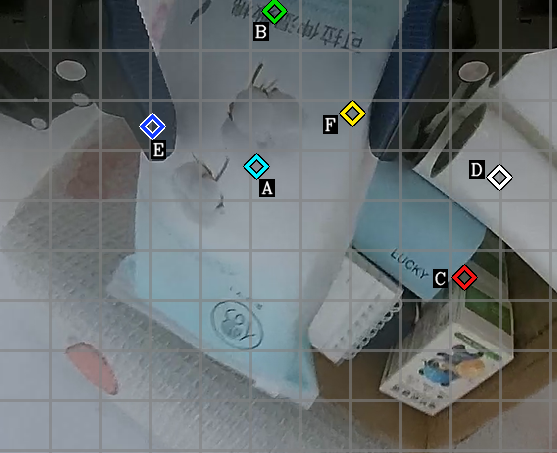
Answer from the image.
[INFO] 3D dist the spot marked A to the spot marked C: 16.9 centimeters
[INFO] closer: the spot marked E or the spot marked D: the spot marked E
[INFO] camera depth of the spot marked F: 11.3 centimeters
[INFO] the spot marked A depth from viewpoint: 12.6 centimeters
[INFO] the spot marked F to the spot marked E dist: 5.4 centimeters
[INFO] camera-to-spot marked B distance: 11.0 centimeters
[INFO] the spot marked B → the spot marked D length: 11.5 centimeters
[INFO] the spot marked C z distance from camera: 23.4 centimeters
